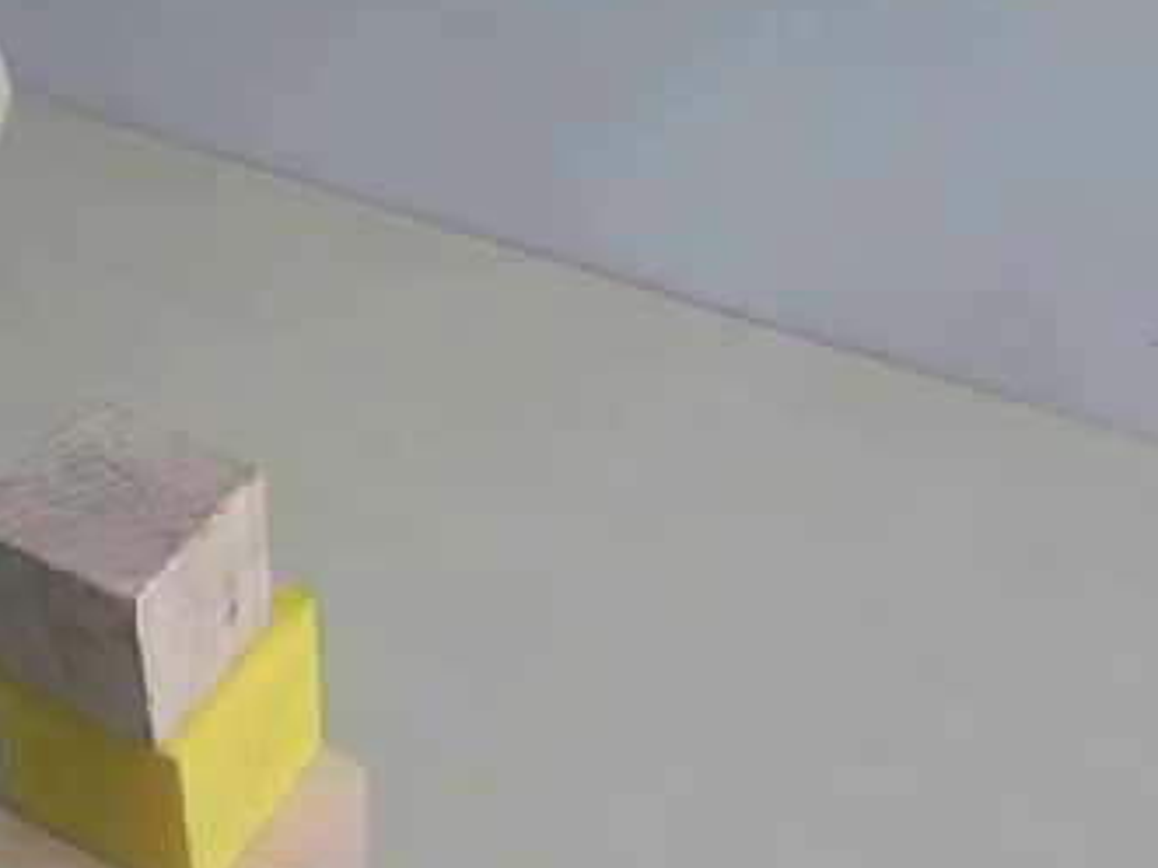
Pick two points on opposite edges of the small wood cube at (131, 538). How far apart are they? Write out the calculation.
True size ≈ 6.7 cm
Opposite edges: (49, 693), (186, 437)
Size in pixels = √((186 - 49)² + (693 - 437)²) = 290 px
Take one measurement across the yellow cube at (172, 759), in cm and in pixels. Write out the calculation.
True size ≈ 8.2 cm
Opposite edges: (11, 800), (320, 723)
Size in pixels = √((320 - 11)² + (800 - 723)²) = 318 px
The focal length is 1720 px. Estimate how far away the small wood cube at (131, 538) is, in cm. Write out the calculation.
Distance = focal length × true size / size in pixels = 1720 × 6.7 / 290 = 39.7 cm
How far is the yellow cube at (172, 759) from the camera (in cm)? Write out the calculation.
Distance = focal length × true size / size in pixels = 1720 × 8.2 / 318 = 44.4 cm
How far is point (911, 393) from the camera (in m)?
0.710
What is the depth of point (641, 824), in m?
0.555
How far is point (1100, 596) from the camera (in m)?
0.625
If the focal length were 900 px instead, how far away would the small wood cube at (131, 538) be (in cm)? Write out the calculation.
Distance = focal length × true size / size in pixels = 900 × 6.7 / 290 = 20.8 cm
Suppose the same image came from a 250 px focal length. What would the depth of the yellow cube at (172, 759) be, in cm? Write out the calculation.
Distance = focal length × true size / size in pixels = 250 × 8.2 / 318 = 6.4 cm
